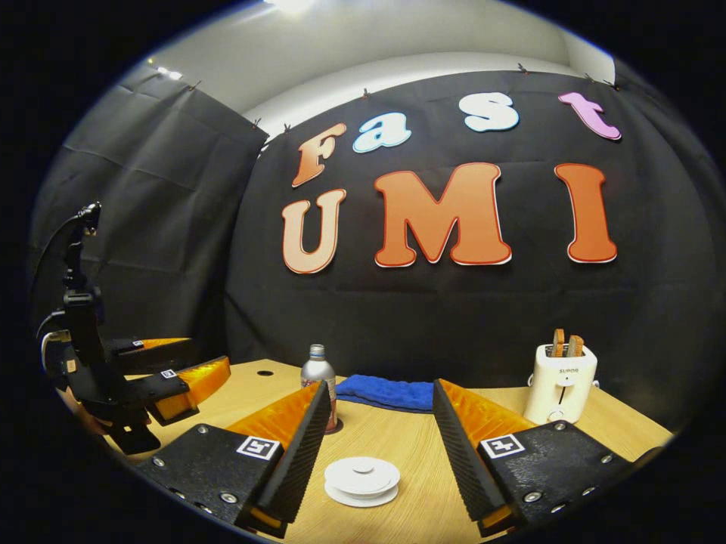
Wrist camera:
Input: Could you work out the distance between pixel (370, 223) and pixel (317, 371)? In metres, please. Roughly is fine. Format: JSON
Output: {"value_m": 0.51}
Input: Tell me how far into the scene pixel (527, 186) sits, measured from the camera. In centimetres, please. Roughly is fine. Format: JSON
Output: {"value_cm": 47}
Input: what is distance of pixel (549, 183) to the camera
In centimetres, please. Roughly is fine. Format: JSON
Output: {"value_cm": 43}
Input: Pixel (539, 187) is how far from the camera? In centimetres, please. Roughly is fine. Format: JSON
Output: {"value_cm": 45}
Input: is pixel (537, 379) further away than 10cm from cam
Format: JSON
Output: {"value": true}
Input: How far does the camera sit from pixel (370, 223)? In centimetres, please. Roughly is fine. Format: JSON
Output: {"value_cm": 72}
